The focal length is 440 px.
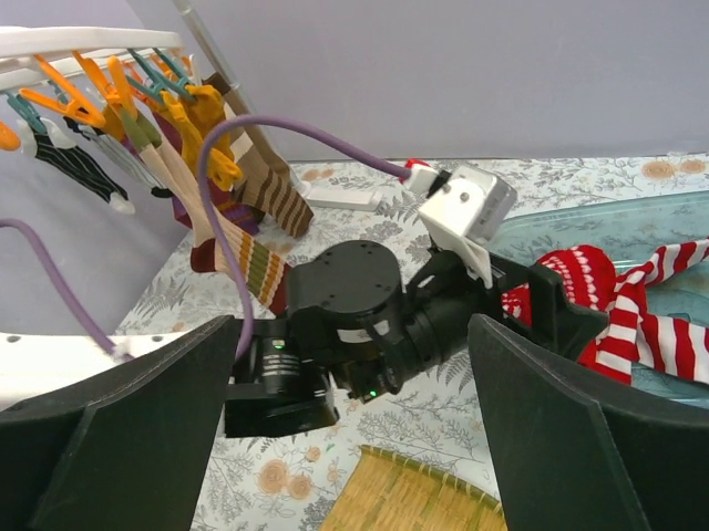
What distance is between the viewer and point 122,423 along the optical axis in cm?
7.7

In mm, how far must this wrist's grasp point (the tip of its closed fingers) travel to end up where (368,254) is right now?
115

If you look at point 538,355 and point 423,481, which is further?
point 423,481

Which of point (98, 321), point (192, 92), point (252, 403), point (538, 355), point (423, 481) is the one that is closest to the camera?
point (538, 355)

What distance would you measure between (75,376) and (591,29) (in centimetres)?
67.4

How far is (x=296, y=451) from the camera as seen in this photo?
0.55 metres

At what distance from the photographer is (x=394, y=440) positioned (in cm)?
51.1

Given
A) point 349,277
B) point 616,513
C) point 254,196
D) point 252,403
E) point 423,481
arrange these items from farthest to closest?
point 254,196 → point 423,481 → point 252,403 → point 349,277 → point 616,513

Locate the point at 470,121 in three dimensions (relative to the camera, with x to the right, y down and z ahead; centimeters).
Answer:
(19.6, -25.4, 73.6)

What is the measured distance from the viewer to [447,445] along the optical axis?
1.599 ft

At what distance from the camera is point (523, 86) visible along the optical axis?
652mm

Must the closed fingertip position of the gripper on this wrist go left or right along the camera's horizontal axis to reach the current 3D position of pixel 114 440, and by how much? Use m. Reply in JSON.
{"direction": "left", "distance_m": 0.041}

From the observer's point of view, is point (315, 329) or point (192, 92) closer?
point (315, 329)

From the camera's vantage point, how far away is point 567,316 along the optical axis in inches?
11.77

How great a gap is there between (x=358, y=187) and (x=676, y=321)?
1.799 feet

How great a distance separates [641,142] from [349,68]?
0.48 meters

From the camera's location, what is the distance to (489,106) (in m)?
0.70

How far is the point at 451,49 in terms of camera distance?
0.65 meters

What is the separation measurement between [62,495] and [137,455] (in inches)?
0.75

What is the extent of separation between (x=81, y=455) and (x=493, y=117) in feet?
2.48

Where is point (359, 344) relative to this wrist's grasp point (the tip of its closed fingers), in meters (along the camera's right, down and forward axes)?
(0.004, 0.025, 0.111)

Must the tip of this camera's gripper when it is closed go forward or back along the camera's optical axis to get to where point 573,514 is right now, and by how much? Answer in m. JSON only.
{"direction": "back", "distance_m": 0.070}

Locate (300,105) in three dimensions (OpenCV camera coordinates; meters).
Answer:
(-0.108, -0.330, 0.868)

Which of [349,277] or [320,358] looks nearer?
[349,277]

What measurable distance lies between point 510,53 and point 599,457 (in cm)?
67.6

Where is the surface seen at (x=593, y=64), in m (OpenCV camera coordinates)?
(0.326, -0.282, 0.589)

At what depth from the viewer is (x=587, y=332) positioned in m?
0.33
